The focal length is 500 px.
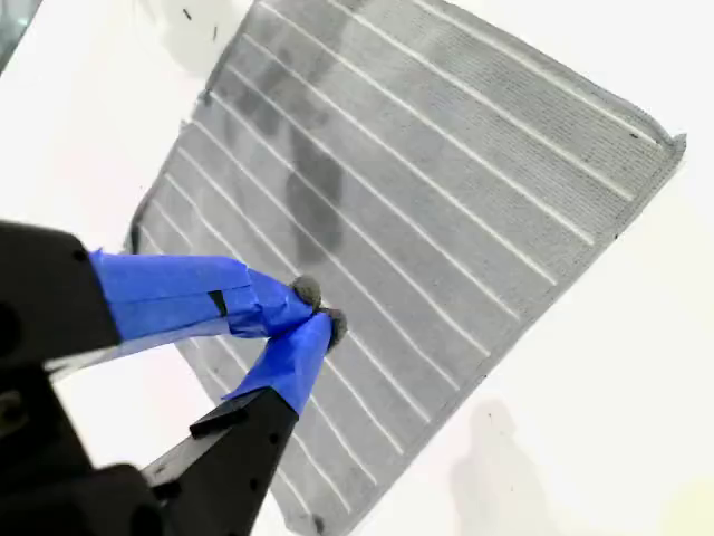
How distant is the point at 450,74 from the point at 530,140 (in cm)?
6.3

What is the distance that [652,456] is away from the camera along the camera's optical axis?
0.726 feet

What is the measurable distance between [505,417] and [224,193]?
9.50 inches

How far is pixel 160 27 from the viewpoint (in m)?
0.41

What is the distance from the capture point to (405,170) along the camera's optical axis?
0.974 ft

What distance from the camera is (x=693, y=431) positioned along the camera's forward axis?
0.704 feet

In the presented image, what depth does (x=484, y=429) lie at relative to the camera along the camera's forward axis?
260 millimetres

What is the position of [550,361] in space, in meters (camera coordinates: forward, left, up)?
(0.247, -0.093, -0.046)

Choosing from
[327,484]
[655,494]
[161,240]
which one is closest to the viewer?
[655,494]

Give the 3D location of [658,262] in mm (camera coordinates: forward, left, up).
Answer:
(228, -134, 2)

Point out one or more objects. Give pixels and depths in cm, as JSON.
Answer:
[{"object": "striped towel", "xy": [446, 189], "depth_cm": 28.3}]

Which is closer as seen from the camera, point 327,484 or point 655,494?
point 655,494

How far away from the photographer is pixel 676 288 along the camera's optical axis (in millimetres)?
223

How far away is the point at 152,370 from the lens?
370 millimetres

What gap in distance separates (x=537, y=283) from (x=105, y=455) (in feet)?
1.12

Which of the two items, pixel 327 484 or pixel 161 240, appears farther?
pixel 161 240

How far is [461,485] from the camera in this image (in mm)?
263

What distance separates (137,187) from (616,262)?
1.161 ft
